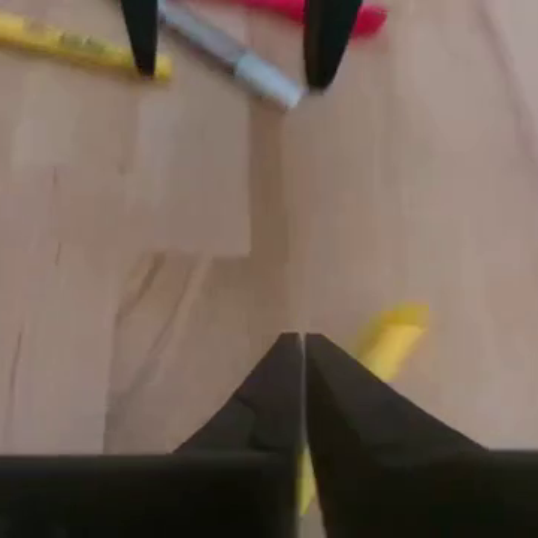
Tell me how to nudge the arm so it's aiming right at the yellow highlighter @ column 50, row 42.
96 millimetres left and 74 millimetres up.
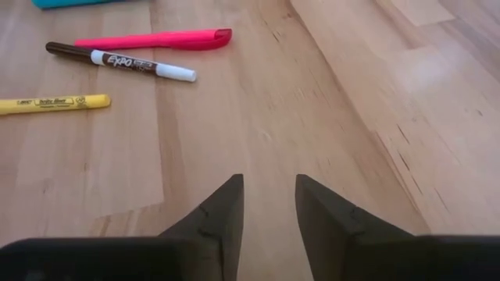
Tell me how to nudge the arm so it's aiming right at the yellow marker @ column 44, row 104.
157 millimetres left and 17 millimetres up.
